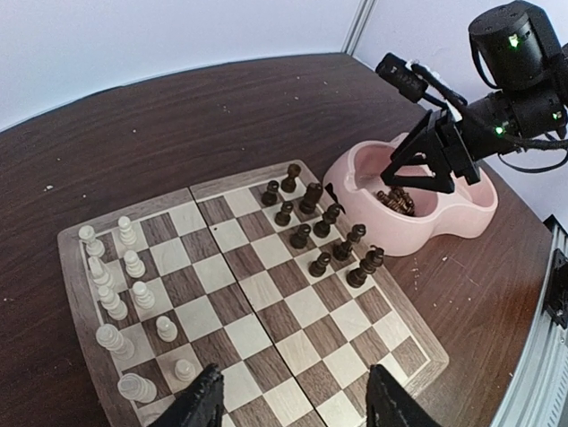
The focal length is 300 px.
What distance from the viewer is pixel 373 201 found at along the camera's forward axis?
31.2 cm

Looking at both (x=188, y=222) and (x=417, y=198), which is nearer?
(x=188, y=222)

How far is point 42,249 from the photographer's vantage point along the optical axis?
0.788ft

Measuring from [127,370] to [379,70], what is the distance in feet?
1.10

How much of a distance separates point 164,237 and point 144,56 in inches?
14.82

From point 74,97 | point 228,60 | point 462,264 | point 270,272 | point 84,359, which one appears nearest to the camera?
point 84,359

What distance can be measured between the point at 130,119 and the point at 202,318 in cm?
31.2

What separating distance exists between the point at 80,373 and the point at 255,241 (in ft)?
0.66

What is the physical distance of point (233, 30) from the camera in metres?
0.53

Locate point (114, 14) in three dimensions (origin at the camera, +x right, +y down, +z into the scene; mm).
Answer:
(-267, -312, 353)

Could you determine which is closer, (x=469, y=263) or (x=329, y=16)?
(x=469, y=263)

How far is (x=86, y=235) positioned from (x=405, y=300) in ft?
0.98

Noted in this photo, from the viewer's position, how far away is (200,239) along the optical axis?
26.7cm

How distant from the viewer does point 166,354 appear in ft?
0.65

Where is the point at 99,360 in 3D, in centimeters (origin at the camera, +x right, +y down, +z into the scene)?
(-14.1, 10.9, 18.1)

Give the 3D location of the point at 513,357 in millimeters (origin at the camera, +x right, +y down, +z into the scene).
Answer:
(300, 186, 283)

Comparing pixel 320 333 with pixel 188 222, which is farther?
pixel 188 222

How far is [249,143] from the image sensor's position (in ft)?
1.32

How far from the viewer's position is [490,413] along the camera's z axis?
232 millimetres

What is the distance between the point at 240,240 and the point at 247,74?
384 millimetres

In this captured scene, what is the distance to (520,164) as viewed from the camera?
0.53 metres

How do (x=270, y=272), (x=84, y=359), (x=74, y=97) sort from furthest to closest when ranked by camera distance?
(x=74, y=97)
(x=270, y=272)
(x=84, y=359)

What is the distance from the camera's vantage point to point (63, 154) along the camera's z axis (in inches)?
12.52
